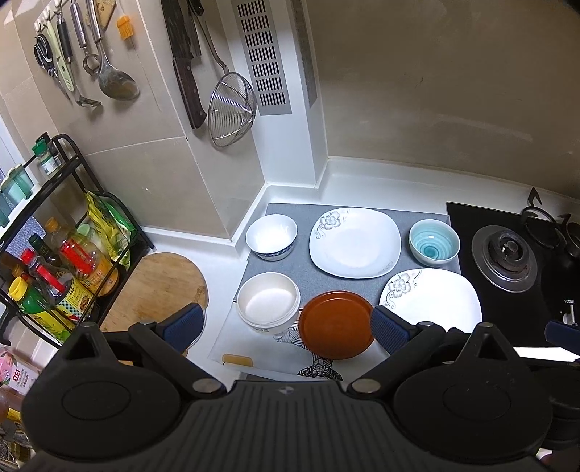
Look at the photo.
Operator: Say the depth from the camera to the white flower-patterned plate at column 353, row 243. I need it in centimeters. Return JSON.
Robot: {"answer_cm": 60.6}
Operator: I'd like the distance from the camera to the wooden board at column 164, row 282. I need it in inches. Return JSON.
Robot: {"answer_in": 24.4}
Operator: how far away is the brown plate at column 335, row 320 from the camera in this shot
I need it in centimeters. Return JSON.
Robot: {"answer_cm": 49.8}
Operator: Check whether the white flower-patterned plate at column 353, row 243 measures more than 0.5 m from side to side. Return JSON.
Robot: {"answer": false}
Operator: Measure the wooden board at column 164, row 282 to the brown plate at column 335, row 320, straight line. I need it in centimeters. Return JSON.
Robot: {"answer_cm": 41.6}
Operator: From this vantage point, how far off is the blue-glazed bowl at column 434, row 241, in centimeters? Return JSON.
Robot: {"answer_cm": 57.0}
